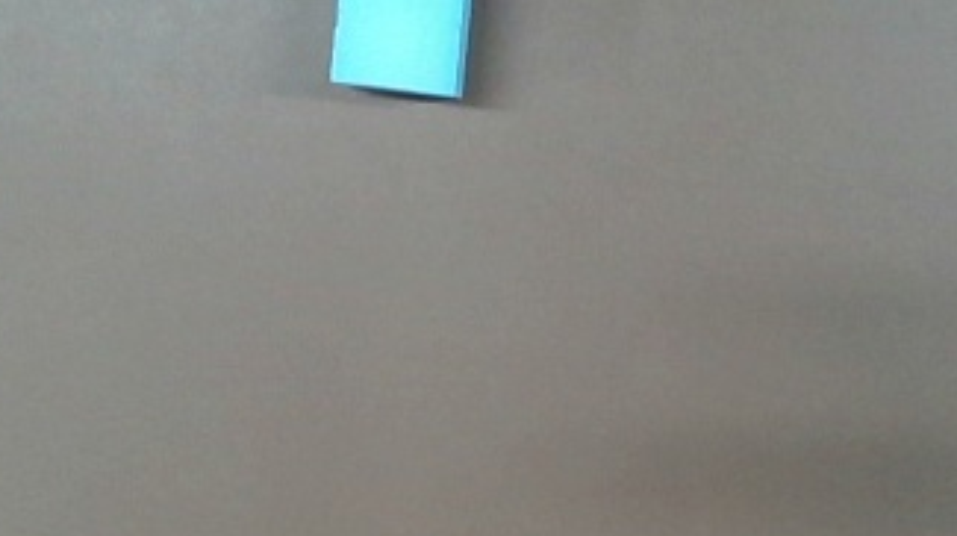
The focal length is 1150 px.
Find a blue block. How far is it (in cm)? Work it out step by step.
Pixel: (404, 27)
Opposite edges: (332, 24), (476, 38)
Apparent size = sqrt((476 - 332)^2 + (38 - 24)^2) = 145 px
Actual size ≈ 7.0 cm
Distance from the camera = focal length * actual size / apparent size = 1150 * 7.0 / 145 = 55.5 cm
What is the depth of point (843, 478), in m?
0.641
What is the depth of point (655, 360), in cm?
63.3
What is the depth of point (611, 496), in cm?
64.8
